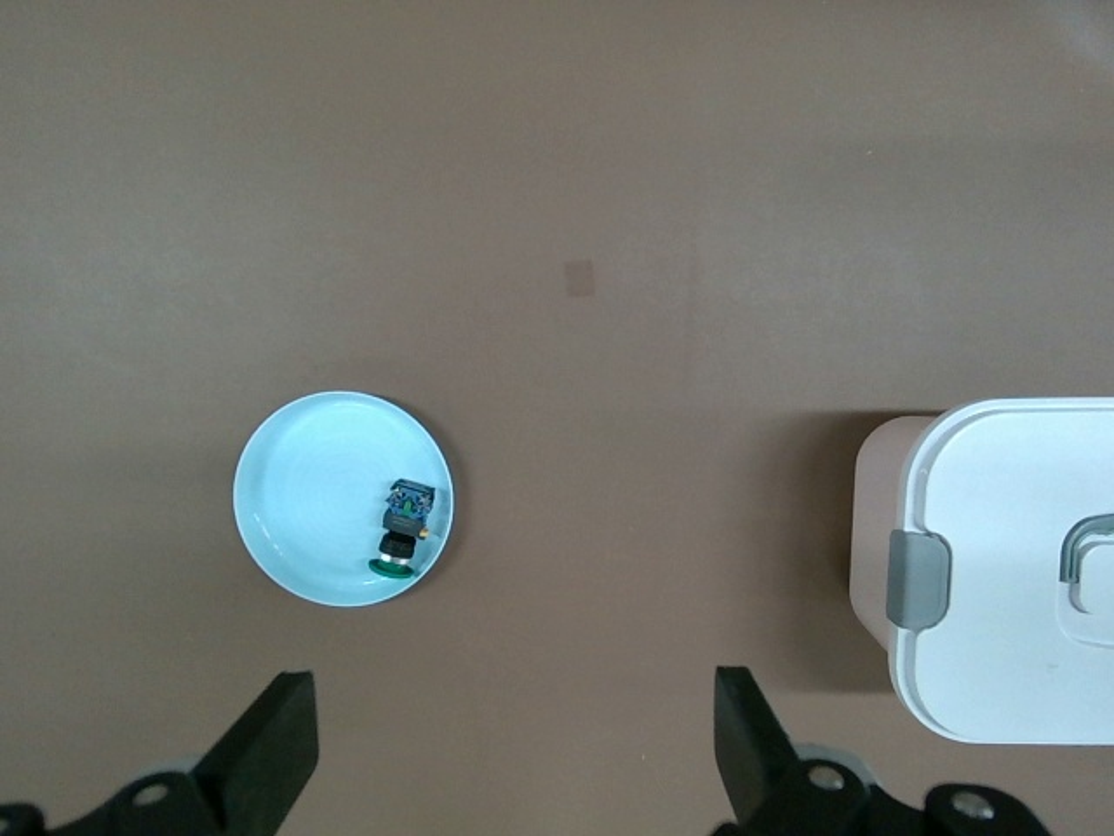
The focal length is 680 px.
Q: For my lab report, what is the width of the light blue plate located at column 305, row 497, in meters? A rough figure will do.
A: 0.18 m
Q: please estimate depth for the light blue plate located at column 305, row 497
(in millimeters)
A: Depth: 577 mm.
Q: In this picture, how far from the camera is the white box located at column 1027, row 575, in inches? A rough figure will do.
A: The white box located at column 1027, row 575 sits about 17 in away.
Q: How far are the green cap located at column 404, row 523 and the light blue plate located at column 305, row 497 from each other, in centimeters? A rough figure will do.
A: Approximately 10 cm.
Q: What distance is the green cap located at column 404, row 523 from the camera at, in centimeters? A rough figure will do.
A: About 55 cm from the camera.
